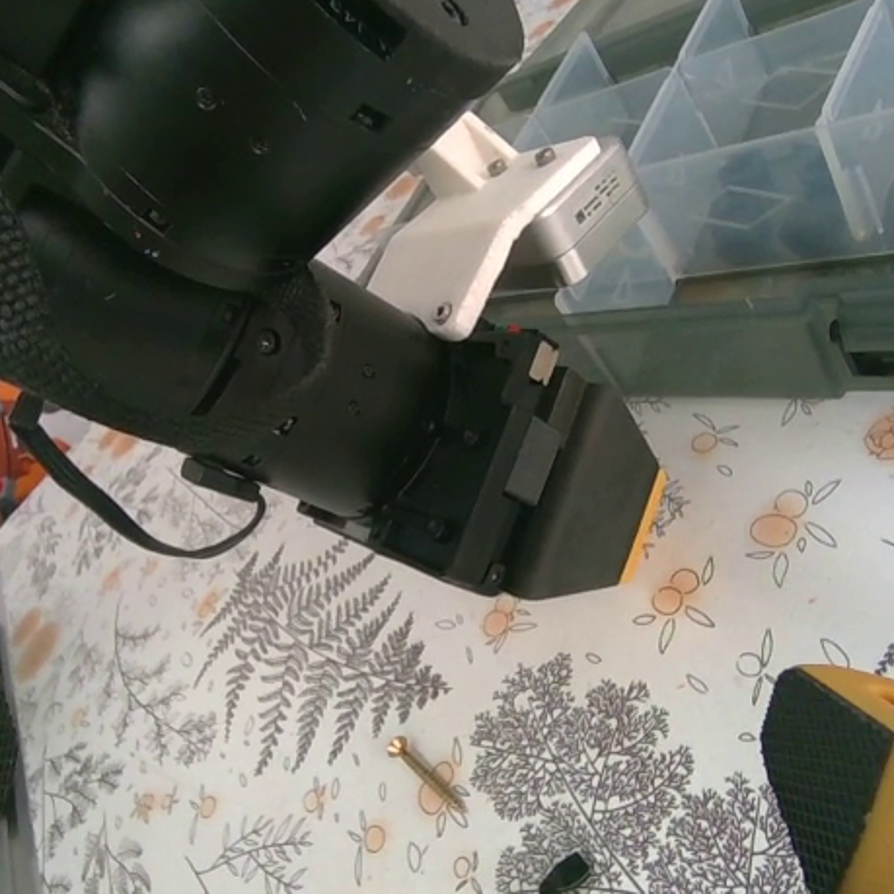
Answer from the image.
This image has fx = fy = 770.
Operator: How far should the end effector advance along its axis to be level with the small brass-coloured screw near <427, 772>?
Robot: Looks like 104 millimeters.
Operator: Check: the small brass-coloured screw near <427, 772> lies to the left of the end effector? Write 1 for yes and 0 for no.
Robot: 0
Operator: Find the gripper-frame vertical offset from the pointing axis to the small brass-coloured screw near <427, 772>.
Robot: It's 139 millimeters down.
